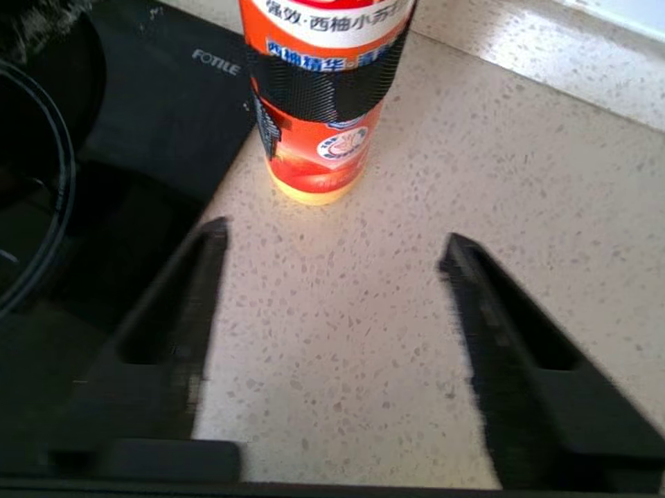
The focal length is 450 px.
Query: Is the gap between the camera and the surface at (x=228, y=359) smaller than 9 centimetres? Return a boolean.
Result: False
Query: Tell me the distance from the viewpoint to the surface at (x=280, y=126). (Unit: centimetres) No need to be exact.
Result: It's 17 centimetres away.
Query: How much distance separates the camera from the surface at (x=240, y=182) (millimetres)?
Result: That's 243 millimetres.
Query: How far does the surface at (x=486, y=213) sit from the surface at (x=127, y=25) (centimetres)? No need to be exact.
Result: roughly 24 centimetres
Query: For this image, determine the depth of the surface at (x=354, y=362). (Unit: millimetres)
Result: Roughly 225 millimetres from the viewpoint.
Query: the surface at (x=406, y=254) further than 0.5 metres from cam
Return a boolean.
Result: False
